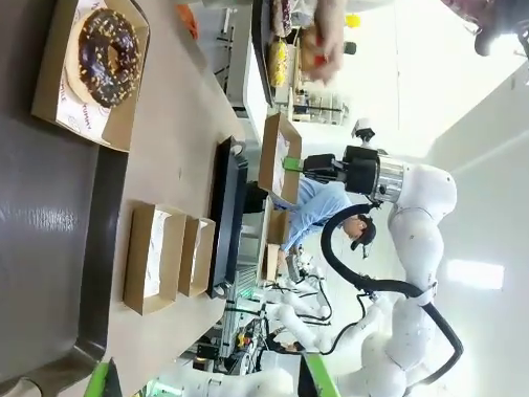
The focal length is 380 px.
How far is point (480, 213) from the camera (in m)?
2.713
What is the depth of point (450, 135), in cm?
341.8
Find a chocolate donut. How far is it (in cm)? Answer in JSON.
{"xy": [104, 54], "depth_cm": 29.1}
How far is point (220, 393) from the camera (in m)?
1.026
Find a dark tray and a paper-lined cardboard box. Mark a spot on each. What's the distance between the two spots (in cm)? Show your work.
Dark tray: pixel (6, 201), depth ≈ 25.7 cm
Paper-lined cardboard box: pixel (176, 238), depth ≈ 61.2 cm
Offset across the image ≈ 9.4 cm
Depth offset = 61.2 − 25.7 = 35.5 cm
Distance = √(offset across the image² + depth offset²) = √(9.4² + 35.5²) = 36.7 cm
